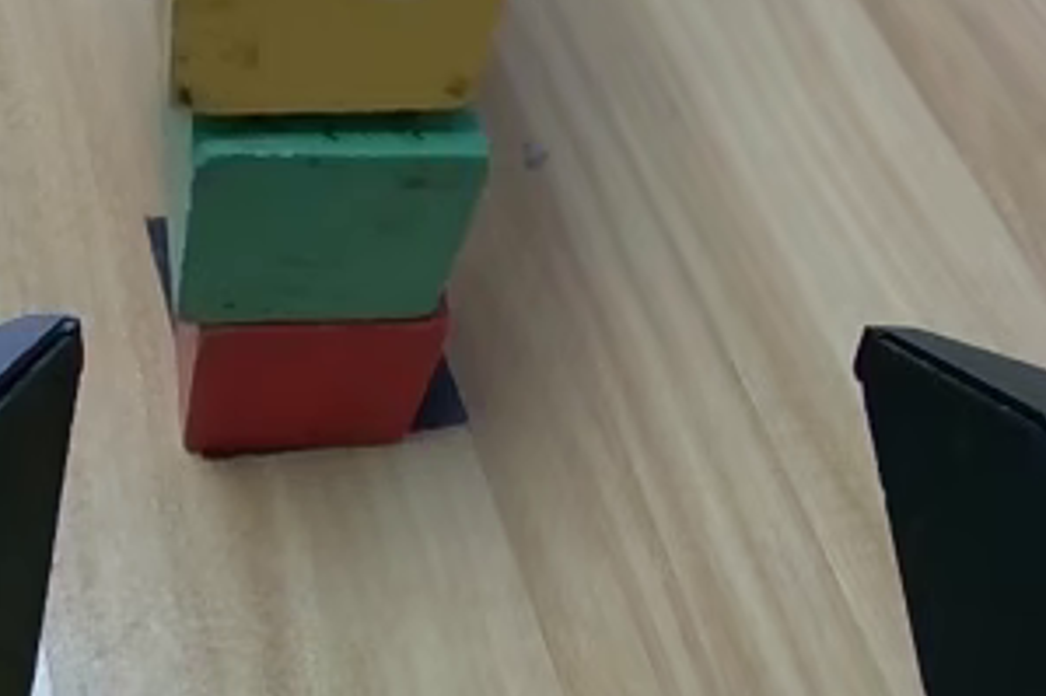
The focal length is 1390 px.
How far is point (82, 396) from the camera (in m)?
0.245
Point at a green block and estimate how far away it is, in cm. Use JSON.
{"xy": [330, 215], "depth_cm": 19.1}
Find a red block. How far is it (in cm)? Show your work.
Position in the image: (316, 386)
Edges: (183, 391), (431, 377)
Size in pixels = √((431 − 183)² + (391 − 377)²) = 248 px
True size ≈ 4.1 cm
Distance = focal length × true size ÷ size in pixels = 1390 × 4.1 ÷ 248 = 23.0 cm
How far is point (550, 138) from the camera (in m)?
0.301
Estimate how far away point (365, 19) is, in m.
0.167
